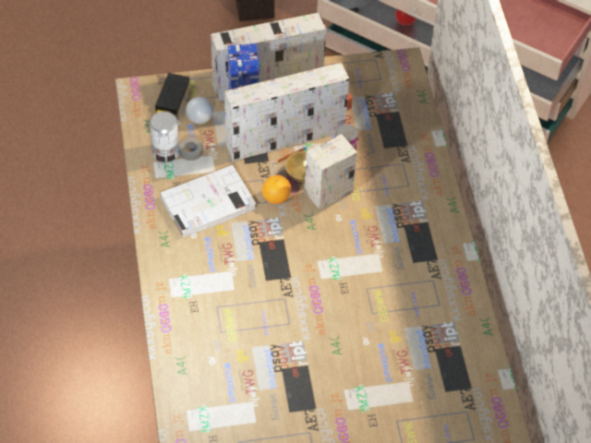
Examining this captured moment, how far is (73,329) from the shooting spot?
4.43 meters

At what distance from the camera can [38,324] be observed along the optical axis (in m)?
4.44

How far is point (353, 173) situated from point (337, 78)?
0.755 ft

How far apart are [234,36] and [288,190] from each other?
413 millimetres

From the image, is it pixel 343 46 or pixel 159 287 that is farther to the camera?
pixel 343 46

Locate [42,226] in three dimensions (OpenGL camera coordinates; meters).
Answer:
(-0.794, -0.016, -4.648)

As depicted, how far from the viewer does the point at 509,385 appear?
328.0cm

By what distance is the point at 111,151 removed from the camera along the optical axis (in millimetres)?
4831

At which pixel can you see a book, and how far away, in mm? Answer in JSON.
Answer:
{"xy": [208, 200], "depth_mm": 3537}

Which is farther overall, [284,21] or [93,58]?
[93,58]

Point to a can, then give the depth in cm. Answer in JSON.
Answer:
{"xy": [164, 137], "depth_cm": 354.4}

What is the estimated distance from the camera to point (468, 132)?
359.2cm

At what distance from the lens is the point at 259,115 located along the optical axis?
3.53 m

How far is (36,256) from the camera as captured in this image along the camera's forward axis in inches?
180.39

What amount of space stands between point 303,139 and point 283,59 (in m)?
0.21

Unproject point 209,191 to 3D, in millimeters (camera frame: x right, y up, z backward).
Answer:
(-207, 72, -3553)

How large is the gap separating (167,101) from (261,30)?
301 mm

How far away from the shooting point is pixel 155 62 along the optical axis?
506.5 centimetres

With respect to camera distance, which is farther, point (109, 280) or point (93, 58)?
point (93, 58)
